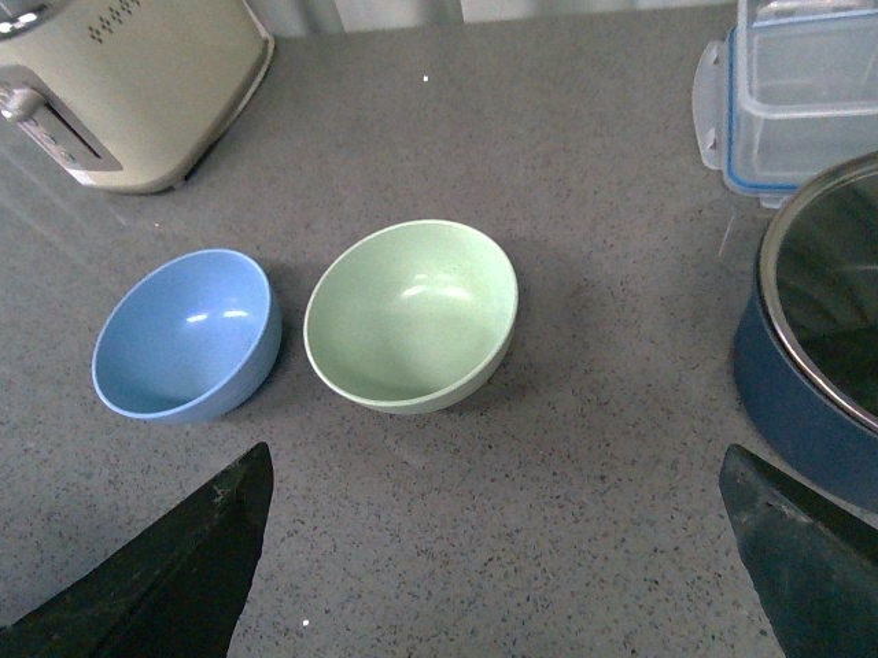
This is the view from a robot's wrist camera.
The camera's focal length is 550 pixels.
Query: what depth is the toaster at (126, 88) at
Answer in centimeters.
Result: About 48.3 cm from the camera.
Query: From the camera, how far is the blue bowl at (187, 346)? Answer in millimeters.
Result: Looks like 416 mm.
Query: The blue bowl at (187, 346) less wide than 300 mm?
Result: yes
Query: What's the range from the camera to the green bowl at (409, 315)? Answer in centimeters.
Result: Close to 38.9 cm.
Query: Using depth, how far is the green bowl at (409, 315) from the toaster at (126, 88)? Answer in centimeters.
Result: It's about 34.4 cm.
